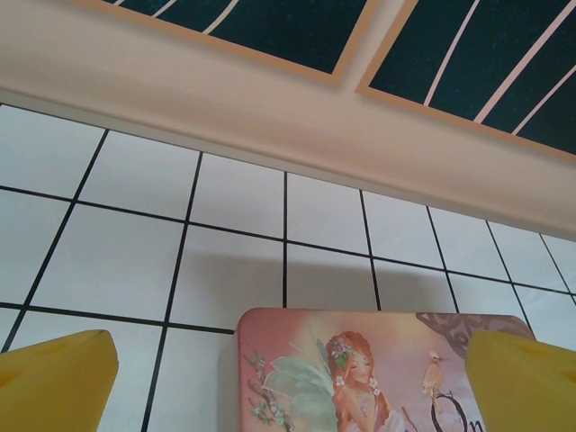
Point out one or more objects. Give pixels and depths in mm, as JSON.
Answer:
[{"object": "tin", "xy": [360, 378], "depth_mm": 219}]

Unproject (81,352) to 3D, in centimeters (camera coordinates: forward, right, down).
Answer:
(8.1, -4.7, 3.1)

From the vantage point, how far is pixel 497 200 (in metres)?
0.512

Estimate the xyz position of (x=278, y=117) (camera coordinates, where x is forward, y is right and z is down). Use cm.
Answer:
(40.8, -0.9, -11.5)

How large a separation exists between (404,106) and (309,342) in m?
0.291

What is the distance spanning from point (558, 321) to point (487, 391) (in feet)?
1.481

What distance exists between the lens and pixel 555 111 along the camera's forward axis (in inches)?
15.79

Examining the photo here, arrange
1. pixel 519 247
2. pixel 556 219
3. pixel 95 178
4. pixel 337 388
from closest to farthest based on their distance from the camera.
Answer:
1. pixel 337 388
2. pixel 95 178
3. pixel 519 247
4. pixel 556 219

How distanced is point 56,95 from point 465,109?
448mm

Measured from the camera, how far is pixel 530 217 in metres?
0.535

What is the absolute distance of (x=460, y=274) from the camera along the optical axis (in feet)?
1.378

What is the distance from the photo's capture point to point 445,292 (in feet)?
1.298

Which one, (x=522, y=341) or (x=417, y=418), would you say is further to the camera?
(x=417, y=418)

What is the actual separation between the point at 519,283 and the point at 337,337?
1.107ft

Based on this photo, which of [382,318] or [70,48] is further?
[70,48]

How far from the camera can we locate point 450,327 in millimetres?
263

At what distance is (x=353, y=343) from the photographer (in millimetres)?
231

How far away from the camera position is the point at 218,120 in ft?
1.347
